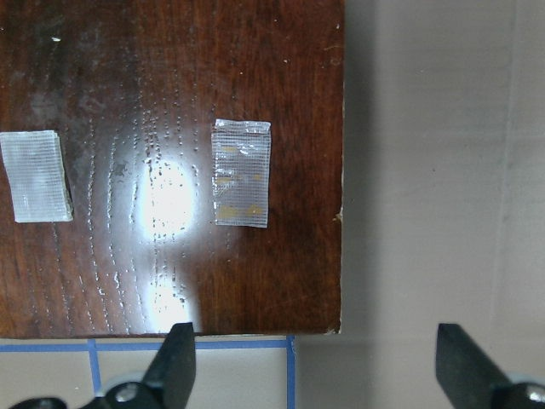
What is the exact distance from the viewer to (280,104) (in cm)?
21.8

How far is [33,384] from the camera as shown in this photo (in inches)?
18.97

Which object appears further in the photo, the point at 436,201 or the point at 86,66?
the point at 436,201

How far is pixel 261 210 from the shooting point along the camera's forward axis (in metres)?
0.229

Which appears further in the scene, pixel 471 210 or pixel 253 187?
pixel 471 210

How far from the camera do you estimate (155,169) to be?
225 millimetres

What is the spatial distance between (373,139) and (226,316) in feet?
0.886

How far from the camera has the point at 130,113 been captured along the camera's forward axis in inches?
8.62

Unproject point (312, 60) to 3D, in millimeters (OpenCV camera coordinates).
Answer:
(21, -79, 214)

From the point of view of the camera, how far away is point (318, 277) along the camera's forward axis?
23.7cm

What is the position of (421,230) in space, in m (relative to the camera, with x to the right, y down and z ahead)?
(0.166, 0.028, 0.448)

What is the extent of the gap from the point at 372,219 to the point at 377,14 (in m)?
0.215

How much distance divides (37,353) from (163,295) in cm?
34.5

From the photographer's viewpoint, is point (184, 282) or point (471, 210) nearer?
point (184, 282)

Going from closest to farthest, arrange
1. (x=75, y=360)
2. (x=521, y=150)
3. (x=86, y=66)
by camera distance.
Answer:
1. (x=86, y=66)
2. (x=521, y=150)
3. (x=75, y=360)

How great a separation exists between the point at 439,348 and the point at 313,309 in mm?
104

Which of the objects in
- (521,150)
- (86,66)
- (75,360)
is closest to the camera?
(86,66)

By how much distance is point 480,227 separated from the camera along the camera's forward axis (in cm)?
44.8

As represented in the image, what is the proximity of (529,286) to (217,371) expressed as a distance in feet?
1.256

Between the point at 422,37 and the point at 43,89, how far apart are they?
35.6cm

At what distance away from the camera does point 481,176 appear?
1.433ft

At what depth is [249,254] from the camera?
0.768ft

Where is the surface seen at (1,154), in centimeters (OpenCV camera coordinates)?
(-15.4, -2.9, 22.2)
